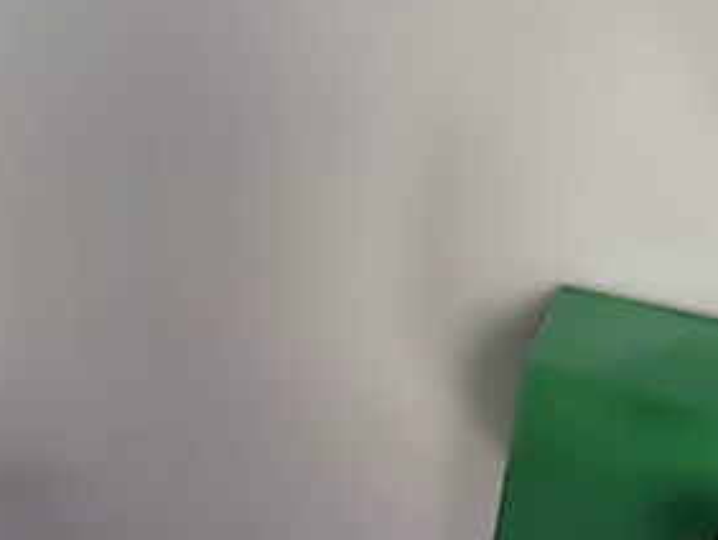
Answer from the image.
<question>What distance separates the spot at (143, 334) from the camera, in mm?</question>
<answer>About 152 mm.</answer>
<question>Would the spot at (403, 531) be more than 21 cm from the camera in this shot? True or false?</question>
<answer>False.</answer>
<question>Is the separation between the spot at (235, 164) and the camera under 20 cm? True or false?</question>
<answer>True.</answer>
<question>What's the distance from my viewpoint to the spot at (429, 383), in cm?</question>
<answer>Depth: 14.3 cm.</answer>
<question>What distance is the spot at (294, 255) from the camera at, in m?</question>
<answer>0.145 m from the camera.</answer>
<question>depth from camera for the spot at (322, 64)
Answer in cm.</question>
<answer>It's 13.8 cm away.</answer>
